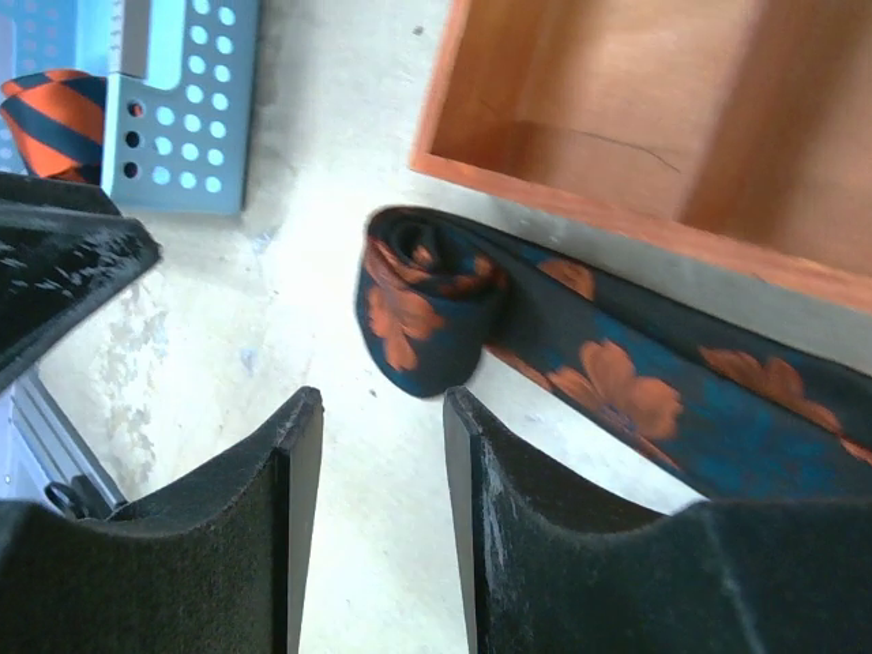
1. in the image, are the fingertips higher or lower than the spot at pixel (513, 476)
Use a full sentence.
In the image, the fingertips appear higher than the spot at pixel (513, 476).
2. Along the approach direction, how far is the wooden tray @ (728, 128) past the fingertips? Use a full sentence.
To be level with the wooden tray, the gripper must still advance 0.049 m.
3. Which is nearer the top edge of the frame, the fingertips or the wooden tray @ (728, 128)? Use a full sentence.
The wooden tray @ (728, 128) is closer to the top edge than the fingertips.
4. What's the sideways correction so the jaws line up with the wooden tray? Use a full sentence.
Relative to the jaws, the side-to-side position of the wooden tray is 0.086 m right.
